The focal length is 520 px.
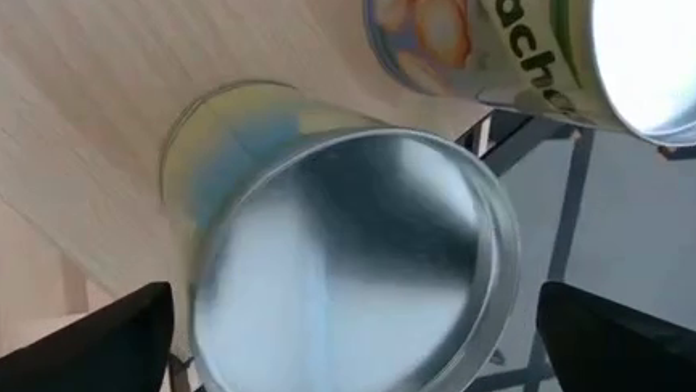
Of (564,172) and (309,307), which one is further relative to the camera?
(564,172)

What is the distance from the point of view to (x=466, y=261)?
12.8 centimetres

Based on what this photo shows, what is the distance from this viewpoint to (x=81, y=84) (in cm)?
15.7

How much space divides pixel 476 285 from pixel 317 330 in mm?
41

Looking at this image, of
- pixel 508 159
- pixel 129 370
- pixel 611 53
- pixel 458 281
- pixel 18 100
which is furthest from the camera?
pixel 508 159

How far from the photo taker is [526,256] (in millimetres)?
1608

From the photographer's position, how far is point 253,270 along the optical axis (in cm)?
11.0

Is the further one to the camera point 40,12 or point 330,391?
point 40,12

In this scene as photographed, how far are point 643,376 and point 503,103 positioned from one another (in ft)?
0.299

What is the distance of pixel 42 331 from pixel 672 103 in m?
0.341

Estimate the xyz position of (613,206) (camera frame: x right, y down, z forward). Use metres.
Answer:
(0.835, 0.035, 1.696)

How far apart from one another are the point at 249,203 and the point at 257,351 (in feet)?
0.112

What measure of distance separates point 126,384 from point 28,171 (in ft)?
0.350

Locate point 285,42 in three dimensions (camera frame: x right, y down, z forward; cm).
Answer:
(-2.2, -5.2, 17.8)

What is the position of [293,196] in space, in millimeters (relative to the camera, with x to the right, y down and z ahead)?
(-12, 0, 111)

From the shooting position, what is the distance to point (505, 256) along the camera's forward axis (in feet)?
0.422

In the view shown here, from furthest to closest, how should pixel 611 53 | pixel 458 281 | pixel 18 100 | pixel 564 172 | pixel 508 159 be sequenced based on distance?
pixel 564 172 > pixel 508 159 > pixel 18 100 > pixel 458 281 > pixel 611 53

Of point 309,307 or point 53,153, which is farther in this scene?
point 53,153

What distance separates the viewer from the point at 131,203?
0.564 ft

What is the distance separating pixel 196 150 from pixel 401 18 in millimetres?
77

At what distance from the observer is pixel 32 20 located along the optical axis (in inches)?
5.79

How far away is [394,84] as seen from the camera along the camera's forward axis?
0.198 m

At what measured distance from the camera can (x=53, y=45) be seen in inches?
5.94
